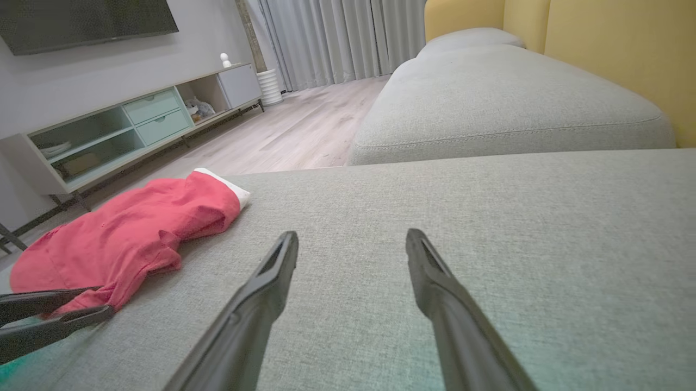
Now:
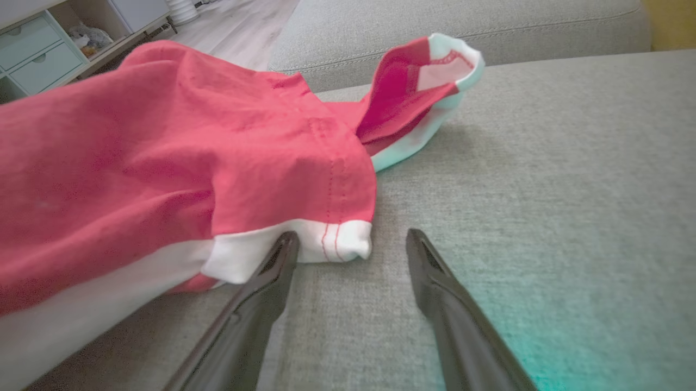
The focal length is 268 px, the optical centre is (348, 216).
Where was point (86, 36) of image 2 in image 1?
[196, 106]
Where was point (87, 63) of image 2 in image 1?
[192, 126]
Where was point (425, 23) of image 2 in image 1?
[479, 121]
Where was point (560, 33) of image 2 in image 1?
[591, 133]
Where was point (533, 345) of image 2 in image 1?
[547, 284]
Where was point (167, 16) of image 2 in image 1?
[259, 99]
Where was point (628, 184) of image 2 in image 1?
[612, 219]
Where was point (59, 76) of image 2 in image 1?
[170, 133]
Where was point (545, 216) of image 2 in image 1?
[558, 231]
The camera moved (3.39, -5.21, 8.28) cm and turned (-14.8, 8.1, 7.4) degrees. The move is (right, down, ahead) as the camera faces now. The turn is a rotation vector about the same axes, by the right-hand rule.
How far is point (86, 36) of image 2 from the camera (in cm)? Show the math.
In image 1: (196, 106)
Lens distortion: too large to triangulate
Depth by eye: about 172.4 cm
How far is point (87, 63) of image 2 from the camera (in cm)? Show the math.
In image 1: (192, 126)
Lens distortion: too large to triangulate
Depth by eye: about 159.7 cm
